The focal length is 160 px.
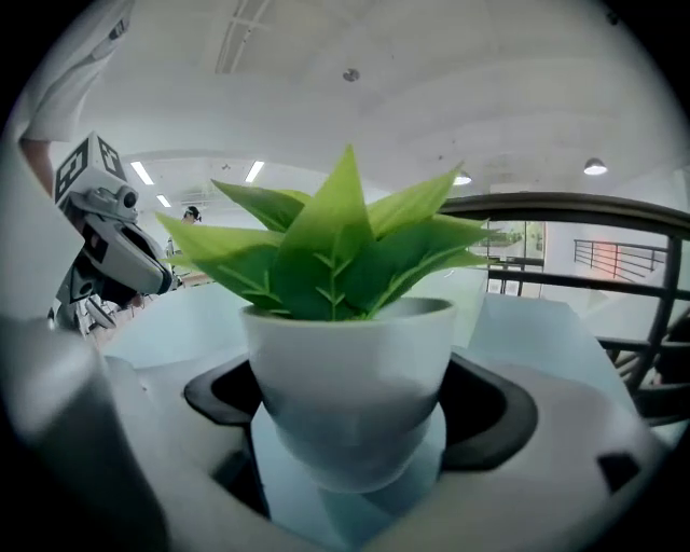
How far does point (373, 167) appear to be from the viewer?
3.294 m

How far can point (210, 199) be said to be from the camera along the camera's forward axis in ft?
16.225

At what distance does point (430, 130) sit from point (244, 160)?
4.102m

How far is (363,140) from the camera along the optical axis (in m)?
2.913

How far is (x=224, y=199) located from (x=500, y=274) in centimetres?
805.9

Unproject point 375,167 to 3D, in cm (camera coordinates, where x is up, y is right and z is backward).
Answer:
(240.8, 59.9, -334.3)

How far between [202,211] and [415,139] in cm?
779.0

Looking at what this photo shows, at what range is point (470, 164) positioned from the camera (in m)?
3.854

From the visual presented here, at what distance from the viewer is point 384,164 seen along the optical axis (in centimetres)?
348.4

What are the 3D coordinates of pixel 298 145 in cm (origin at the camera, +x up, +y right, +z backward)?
(198.3, -80.4, -209.0)

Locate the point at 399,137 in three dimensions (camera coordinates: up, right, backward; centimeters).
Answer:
(344.9, 127.1, -335.9)

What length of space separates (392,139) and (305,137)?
268.6cm

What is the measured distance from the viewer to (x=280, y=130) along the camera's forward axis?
1834 mm

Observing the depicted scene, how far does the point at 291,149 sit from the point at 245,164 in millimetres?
3466

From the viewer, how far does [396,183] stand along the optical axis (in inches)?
156.00

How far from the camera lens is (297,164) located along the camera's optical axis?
218.4 centimetres

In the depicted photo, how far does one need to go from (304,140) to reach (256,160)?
85.0cm

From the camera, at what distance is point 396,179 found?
392.3 centimetres
